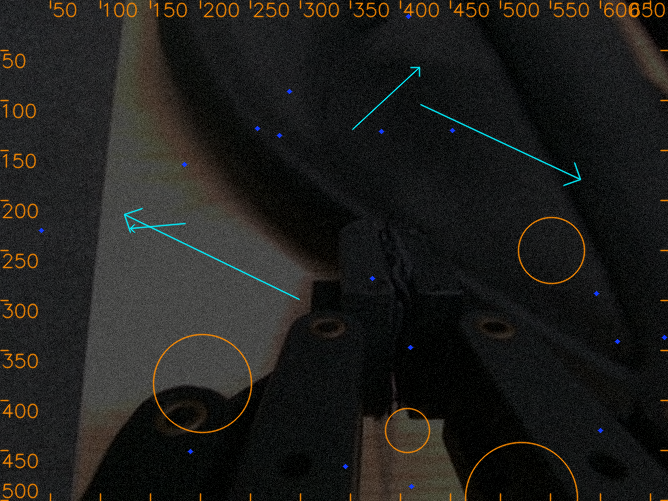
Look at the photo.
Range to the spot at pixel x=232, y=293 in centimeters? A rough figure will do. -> Around 12 cm.
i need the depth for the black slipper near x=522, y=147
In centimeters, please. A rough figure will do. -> It's 15 cm away.
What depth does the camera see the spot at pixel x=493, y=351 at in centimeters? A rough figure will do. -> The camera is 7 cm from the spot at pixel x=493, y=351.
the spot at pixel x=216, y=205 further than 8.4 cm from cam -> yes
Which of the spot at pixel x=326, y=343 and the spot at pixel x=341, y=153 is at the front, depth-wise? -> The spot at pixel x=326, y=343 is nearer the lens.
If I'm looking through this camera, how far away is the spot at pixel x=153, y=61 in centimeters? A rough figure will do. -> Around 13 cm.
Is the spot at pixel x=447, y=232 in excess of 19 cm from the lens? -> no
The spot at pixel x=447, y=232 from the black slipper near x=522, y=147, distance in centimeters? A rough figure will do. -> My estimate is 5 cm.
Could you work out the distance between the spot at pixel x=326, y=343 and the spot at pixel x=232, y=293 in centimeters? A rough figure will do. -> Best guess: 5 cm.
